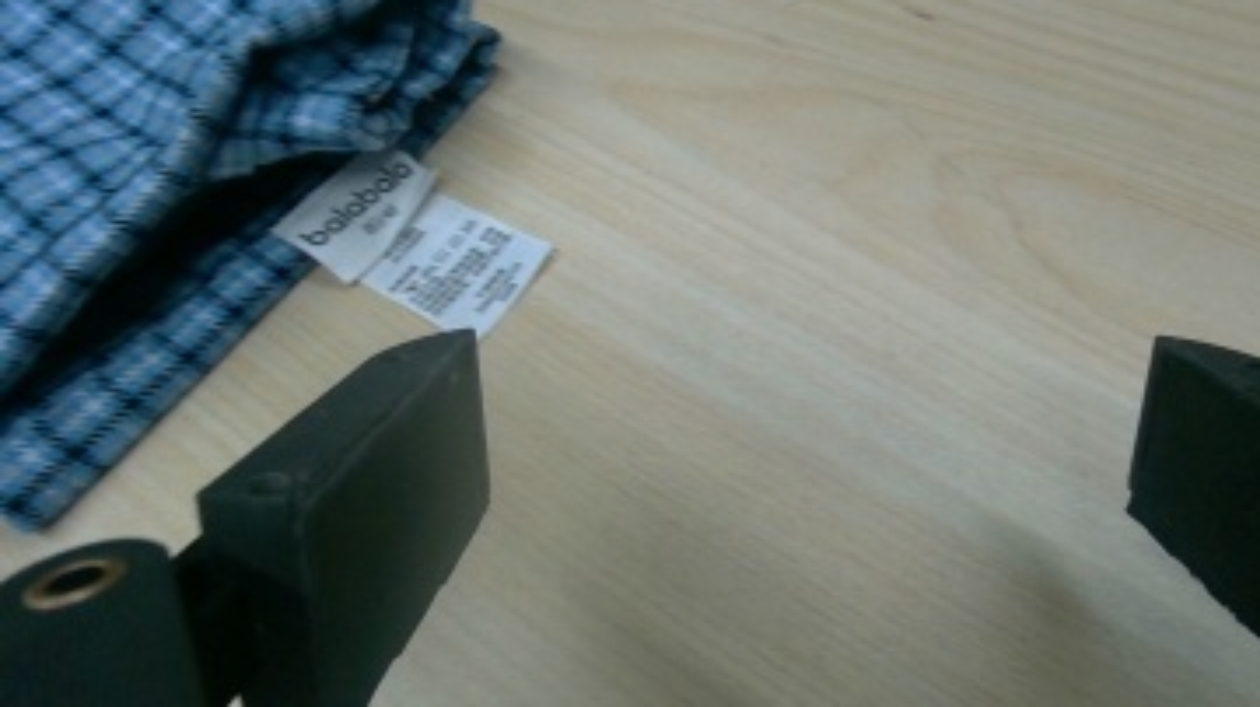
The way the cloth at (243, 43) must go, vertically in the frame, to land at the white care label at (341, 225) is down.
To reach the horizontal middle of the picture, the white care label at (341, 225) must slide right.
